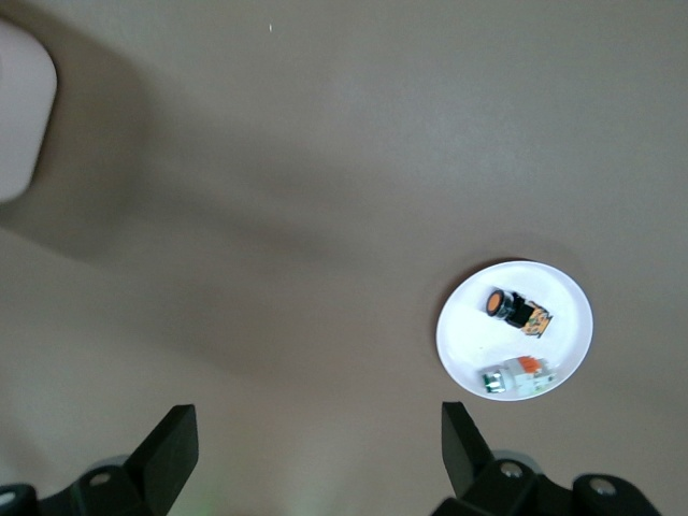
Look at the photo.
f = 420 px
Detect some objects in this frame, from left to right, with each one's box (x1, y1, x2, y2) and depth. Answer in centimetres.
white plastic container: [0, 19, 57, 202], 41.6 cm
white plate: [436, 261, 593, 401], 52.3 cm
black and orange bottle: [486, 289, 553, 338], 48.1 cm

